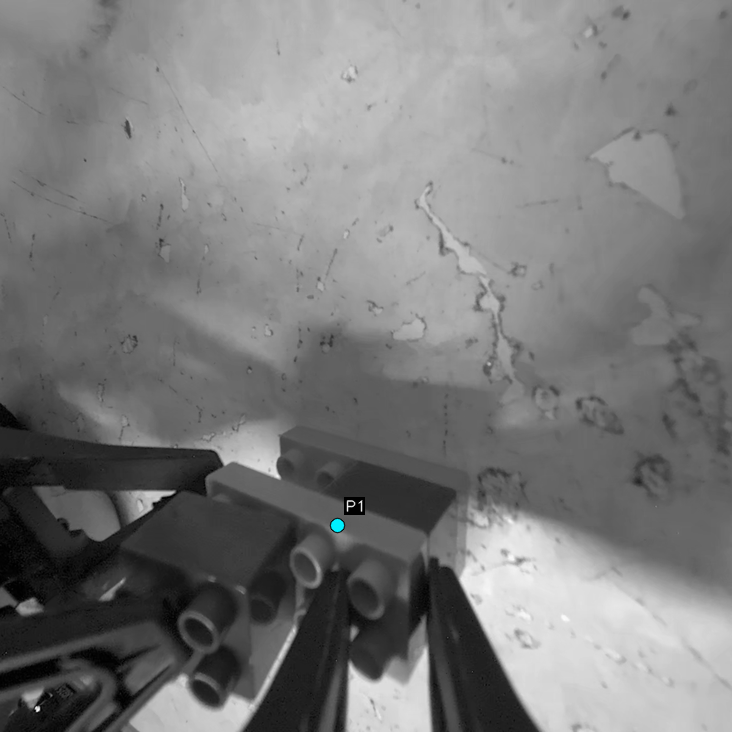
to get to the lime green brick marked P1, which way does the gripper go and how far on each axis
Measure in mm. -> 9 mm to the left, then 19 mm up, then 0 mm forward
